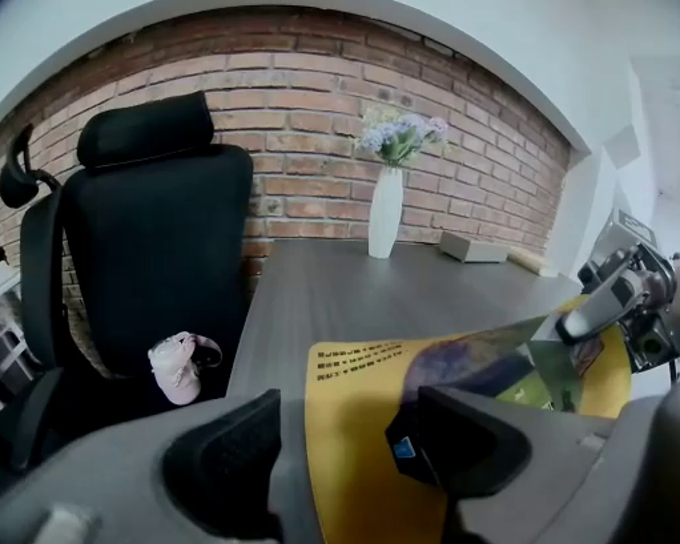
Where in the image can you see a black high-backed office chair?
[160,264]

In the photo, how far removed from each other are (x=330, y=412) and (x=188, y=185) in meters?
0.528

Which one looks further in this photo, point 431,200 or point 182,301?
point 431,200

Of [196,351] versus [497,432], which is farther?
[196,351]

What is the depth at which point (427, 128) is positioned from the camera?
1.149ft

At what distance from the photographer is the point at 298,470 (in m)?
0.094

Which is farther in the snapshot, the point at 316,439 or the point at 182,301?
the point at 182,301

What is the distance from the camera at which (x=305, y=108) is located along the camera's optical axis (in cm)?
46.1

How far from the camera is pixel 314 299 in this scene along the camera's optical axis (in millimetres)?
294

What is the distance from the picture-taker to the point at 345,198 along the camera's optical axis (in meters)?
0.579

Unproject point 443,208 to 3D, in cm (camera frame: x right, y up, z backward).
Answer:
(36.1, 23.1, -65.0)

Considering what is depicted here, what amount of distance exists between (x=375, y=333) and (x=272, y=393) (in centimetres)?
17.0

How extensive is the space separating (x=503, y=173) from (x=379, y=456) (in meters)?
0.980

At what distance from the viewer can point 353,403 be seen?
0.144 metres

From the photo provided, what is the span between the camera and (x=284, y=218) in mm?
565

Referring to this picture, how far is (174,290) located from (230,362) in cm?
25.9

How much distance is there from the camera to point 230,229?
1.450 feet

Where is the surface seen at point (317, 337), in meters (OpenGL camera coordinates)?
(-0.026, -0.074, -0.220)
